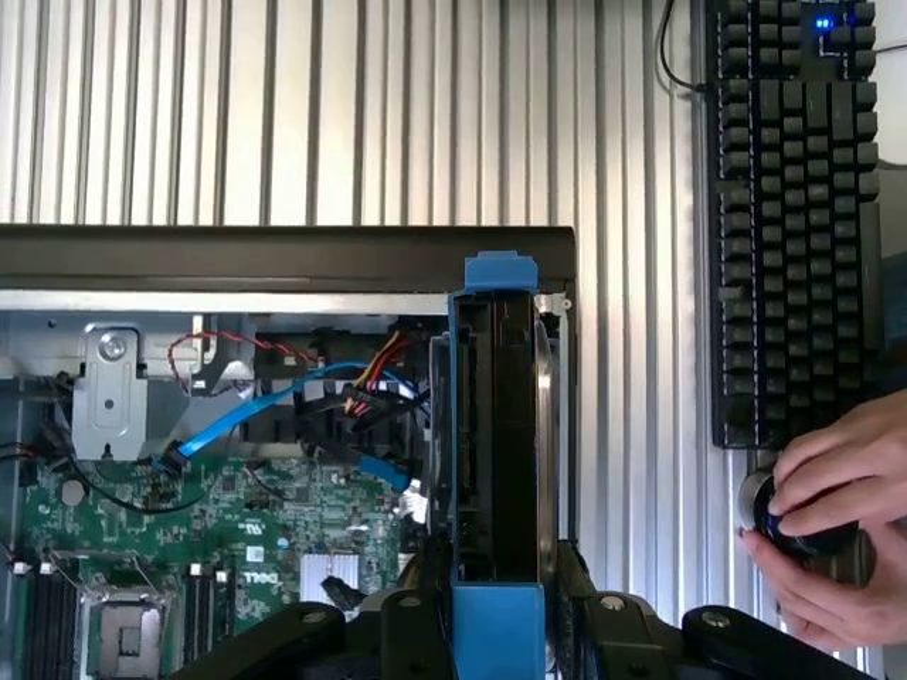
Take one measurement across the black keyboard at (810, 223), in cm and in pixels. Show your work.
Physical size ≈ 12.3 cm
Edges: (710, 225), (877, 222)
Size in the image = √((877 − 710)² + (225 − 222)²) = 167 px
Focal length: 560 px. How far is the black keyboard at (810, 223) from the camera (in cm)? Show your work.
Depth = focal length × physical size ÷ size in the image = 560 × 12.3 ÷ 167 = 41.2 cm
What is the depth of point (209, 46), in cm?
48.0
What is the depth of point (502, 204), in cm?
46.7
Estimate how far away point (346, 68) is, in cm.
47.8
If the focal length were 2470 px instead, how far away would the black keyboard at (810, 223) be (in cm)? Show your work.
Depth = focal length × physical size ÷ size in the image = 2470 × 12.3 ÷ 167 = 181.9 cm
